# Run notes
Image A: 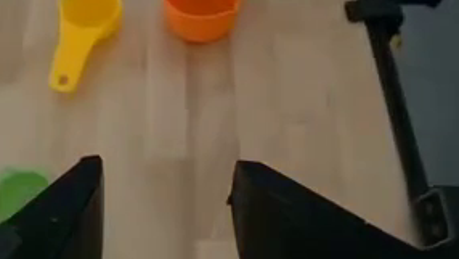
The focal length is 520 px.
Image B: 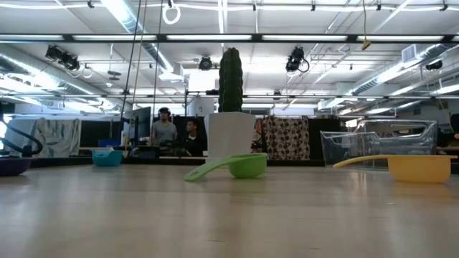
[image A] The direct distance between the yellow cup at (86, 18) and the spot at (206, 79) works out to 148mm.
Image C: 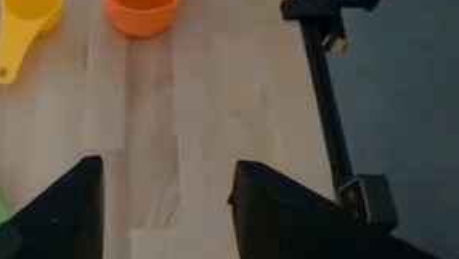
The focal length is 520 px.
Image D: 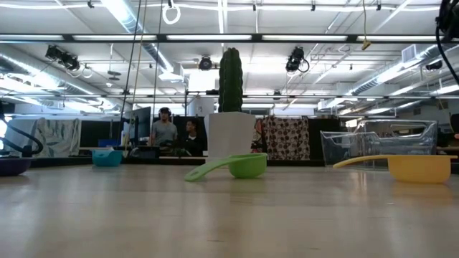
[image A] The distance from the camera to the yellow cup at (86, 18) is 550mm.
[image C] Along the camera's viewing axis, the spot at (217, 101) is 555mm out.
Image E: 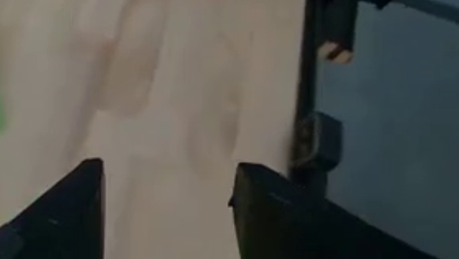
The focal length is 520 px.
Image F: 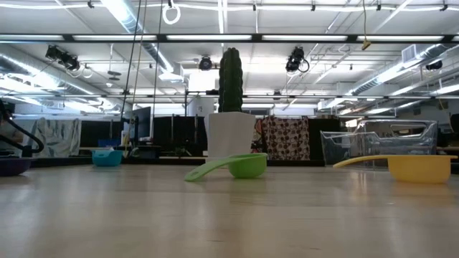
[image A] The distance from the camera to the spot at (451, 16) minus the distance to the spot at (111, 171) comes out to 1342mm.
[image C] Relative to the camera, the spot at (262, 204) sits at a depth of 92mm.
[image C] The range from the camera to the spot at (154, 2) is 592mm.
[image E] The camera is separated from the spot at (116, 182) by 466mm.
